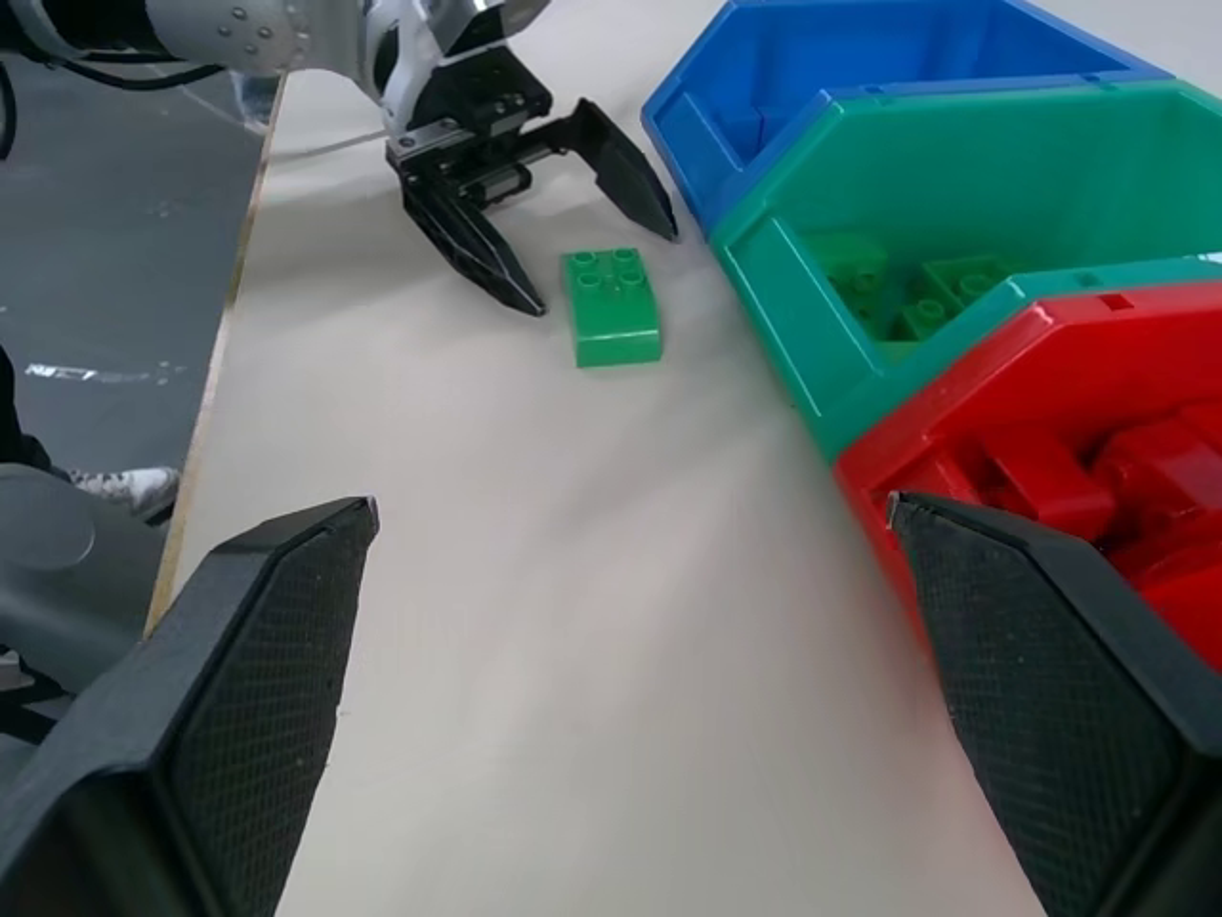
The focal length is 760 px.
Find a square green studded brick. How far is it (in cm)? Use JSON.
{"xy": [617, 329], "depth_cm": 27.7}
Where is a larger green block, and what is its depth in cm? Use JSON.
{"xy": [898, 276], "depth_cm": 29.8}
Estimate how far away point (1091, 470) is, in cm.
19.8
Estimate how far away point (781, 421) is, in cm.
26.0
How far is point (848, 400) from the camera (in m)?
0.217
